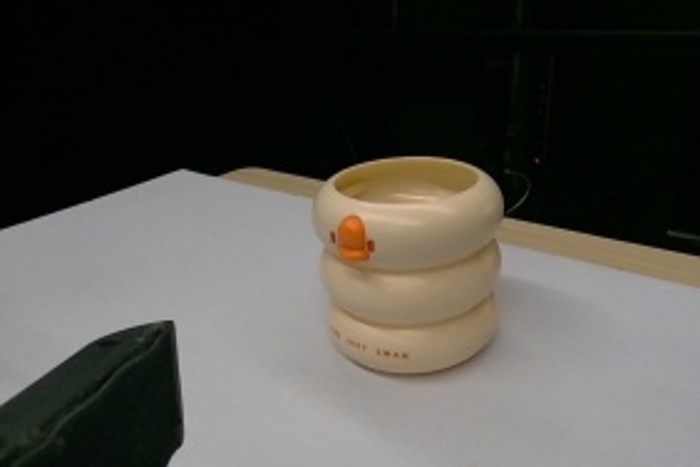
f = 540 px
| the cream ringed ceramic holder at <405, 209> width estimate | 9.6 cm |
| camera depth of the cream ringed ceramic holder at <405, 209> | 25.7 cm |
